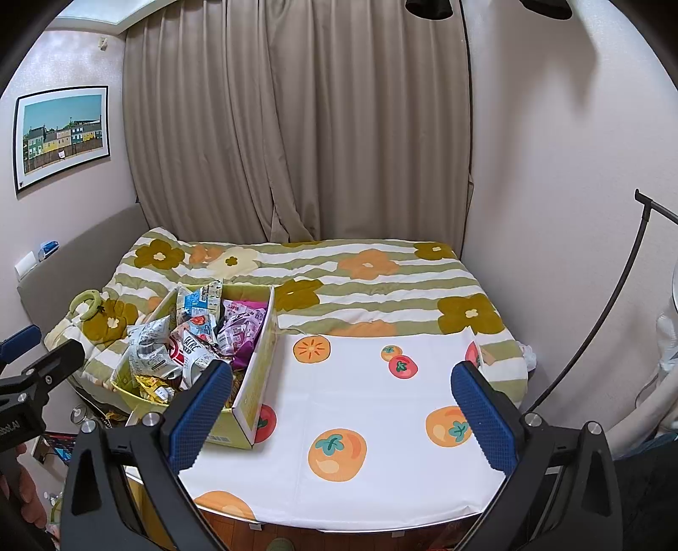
Question: i need the depth for pixel (300, 90)
Answer: I'd say 102.3 cm.

Question: Estimate the distance that separates the striped flower quilt at pixel (364, 276) and the white cloth at pixel (381, 407).
Answer: Looks like 75.5 cm.

Question: Quick sanity check: pixel (384, 364) more than 100 cm out from the camera? (Y/N)
Answer: N

Question: I need the actual distance from pixel (198, 407) to pixel (421, 355), not the on-screen one.
Answer: 49.2 cm or so.

Question: camera distance: the striped flower quilt at pixel (364, 276) less than the white cloth at pixel (381, 407)? (Y/N)
Answer: N

Question: How far is pixel (253, 386) from me, looking through this camera?
Answer: 35.1 cm or so.

Question: How far from pixel (346, 343) is pixel (470, 112)?
Answer: Close to 136.0 cm.

